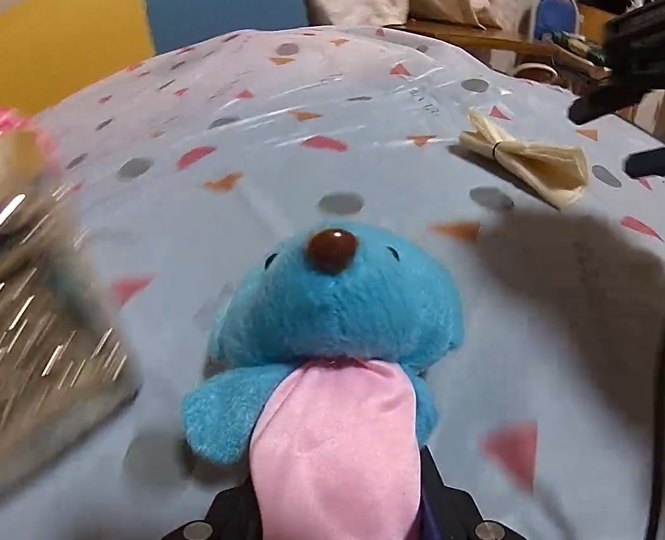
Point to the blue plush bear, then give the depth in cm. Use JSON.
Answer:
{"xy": [332, 395], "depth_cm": 9.4}

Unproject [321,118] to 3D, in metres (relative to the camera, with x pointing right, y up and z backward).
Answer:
(-0.011, 0.147, -0.357)

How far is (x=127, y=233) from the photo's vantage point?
0.238 meters

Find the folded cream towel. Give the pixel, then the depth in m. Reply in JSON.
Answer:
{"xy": [526, 163], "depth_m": 0.256}

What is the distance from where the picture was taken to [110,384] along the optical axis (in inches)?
4.95

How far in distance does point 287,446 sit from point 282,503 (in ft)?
0.045

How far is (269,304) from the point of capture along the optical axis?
0.317 feet

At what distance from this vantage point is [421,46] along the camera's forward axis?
665 mm

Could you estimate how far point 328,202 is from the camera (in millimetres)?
247

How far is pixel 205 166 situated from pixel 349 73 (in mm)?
248

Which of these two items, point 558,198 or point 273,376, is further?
point 558,198

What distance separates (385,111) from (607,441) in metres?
0.342

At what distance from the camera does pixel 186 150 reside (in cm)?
32.9

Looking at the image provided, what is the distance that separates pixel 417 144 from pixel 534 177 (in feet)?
0.333

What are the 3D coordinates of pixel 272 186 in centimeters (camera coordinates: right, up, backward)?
(-4.1, 5.9, -26.5)

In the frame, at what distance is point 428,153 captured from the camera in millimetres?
299

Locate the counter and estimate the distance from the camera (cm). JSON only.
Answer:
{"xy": [567, 318], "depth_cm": 16.3}

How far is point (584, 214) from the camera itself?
0.775ft

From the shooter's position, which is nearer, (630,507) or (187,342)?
(630,507)

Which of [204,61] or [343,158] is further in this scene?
[204,61]
